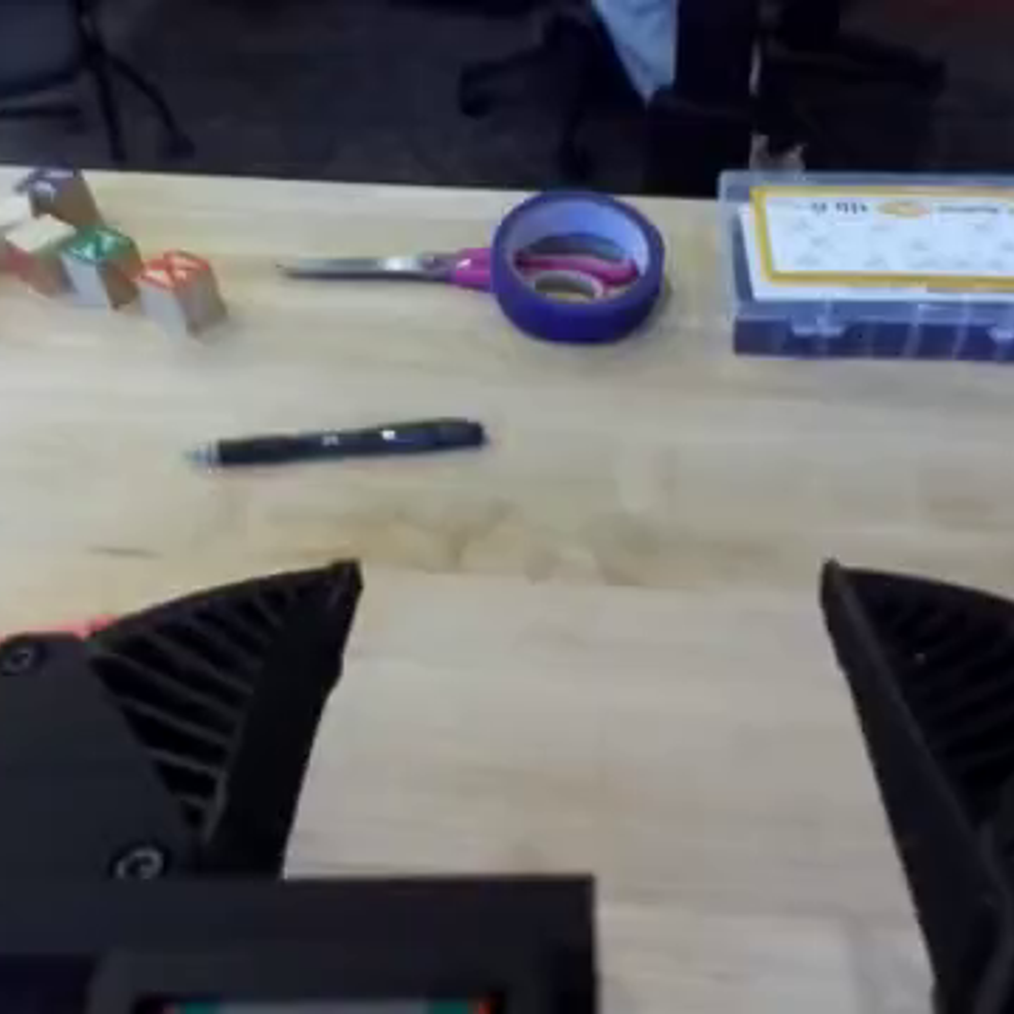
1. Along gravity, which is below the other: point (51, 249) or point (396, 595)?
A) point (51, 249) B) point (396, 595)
B) point (396, 595)
